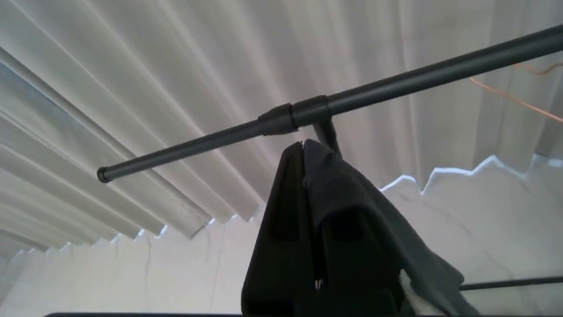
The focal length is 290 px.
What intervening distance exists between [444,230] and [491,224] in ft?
0.580

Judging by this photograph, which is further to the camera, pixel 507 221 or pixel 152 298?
pixel 152 298

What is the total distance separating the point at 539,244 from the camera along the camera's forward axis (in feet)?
3.562

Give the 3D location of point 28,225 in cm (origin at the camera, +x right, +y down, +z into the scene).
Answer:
(-156.5, 41.0, 176.8)

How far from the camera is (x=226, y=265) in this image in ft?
4.978

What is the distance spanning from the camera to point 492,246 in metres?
1.139

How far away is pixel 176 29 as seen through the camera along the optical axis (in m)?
0.840

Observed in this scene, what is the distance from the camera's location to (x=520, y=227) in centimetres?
114.0

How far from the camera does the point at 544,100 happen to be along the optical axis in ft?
3.216

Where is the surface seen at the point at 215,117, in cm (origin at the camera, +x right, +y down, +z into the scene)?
(-24.9, -16.6, 112.0)

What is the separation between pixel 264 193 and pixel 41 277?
176.9 cm

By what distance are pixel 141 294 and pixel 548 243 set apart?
1.925 metres

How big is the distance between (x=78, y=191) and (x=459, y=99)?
70.23 inches

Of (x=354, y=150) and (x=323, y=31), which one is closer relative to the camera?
(x=323, y=31)

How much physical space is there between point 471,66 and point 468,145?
1.132 meters

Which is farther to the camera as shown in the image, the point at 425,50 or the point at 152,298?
the point at 152,298

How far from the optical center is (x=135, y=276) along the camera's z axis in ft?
5.547

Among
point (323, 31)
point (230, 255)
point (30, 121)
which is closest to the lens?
point (323, 31)

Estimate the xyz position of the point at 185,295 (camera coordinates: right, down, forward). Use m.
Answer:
(-0.499, 0.716, 1.505)

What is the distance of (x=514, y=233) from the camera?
3.721 ft

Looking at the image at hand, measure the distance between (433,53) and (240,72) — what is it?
24.73 inches

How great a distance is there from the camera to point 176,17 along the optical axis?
2.651ft

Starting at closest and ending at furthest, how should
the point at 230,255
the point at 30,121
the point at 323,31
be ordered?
the point at 323,31 < the point at 30,121 < the point at 230,255
